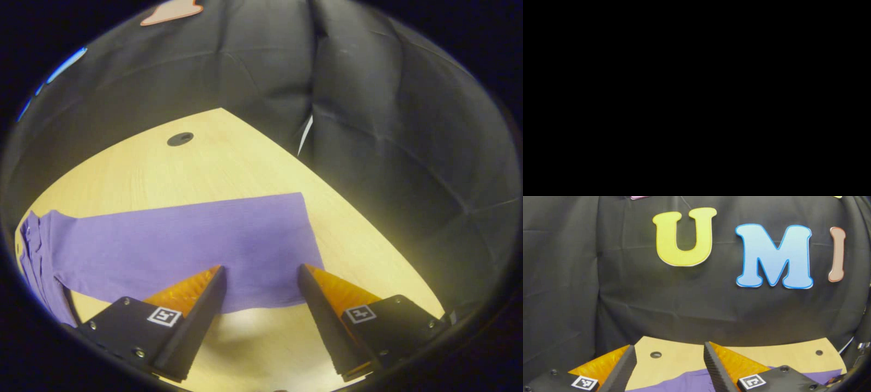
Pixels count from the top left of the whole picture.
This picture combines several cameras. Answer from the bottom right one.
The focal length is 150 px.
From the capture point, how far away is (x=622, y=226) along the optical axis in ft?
2.638

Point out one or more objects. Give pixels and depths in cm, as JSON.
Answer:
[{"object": "light wooden table", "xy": [679, 361], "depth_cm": 68.8}]

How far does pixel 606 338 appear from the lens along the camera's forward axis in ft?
3.478

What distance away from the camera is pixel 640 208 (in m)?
0.746

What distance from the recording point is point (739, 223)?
616mm

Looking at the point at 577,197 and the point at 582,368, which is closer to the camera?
the point at 582,368

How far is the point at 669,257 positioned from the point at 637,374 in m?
0.691

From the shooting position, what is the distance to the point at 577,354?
74.6cm

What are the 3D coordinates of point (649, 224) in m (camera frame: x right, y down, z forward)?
(-0.272, -0.466, 0.755)

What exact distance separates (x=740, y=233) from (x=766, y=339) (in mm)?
607

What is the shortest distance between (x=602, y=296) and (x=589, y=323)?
0.276 metres

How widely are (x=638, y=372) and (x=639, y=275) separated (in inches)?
24.75

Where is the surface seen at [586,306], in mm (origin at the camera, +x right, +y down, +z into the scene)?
(-827, 135, 888)

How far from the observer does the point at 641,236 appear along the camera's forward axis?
783mm

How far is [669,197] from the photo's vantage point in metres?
0.682

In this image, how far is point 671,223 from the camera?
0.718m

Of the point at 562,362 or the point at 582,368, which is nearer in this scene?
the point at 582,368
